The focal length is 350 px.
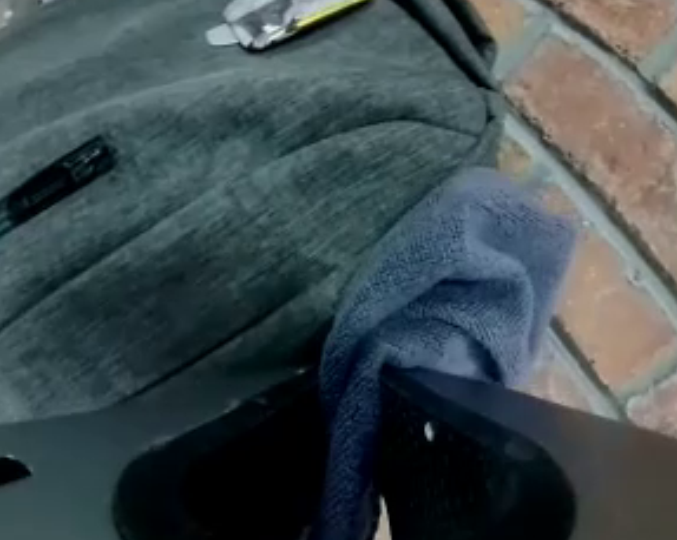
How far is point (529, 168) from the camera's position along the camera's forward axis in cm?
16.8

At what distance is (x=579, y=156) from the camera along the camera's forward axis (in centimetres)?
15.1

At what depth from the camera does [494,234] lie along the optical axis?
0.348ft

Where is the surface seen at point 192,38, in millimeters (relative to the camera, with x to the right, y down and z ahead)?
(-74, -110, 144)

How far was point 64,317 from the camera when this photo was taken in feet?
0.320

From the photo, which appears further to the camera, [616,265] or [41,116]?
[616,265]

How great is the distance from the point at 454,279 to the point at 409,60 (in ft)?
0.291

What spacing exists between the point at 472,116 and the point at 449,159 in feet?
0.058

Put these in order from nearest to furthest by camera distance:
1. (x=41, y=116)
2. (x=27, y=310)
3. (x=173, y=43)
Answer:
1. (x=27, y=310)
2. (x=41, y=116)
3. (x=173, y=43)

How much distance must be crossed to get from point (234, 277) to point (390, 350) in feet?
0.162

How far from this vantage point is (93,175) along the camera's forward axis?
0.341 feet

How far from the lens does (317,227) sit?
104mm

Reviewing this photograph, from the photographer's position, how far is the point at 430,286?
4.10 inches

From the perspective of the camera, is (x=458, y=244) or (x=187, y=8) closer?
(x=458, y=244)

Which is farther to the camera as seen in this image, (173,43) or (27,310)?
(173,43)

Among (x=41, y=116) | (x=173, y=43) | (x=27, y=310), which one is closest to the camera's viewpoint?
(x=27, y=310)

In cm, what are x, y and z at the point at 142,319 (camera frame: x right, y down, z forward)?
(-5.8, 1.6, 10.1)

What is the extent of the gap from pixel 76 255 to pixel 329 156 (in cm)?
8.5

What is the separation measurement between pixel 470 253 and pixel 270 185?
63mm

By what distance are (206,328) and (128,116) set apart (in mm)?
78

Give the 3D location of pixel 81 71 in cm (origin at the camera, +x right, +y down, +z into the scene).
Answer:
(-12.5, -8.8, 13.1)

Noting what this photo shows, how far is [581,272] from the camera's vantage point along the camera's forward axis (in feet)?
0.531

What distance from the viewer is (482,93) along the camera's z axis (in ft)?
0.355
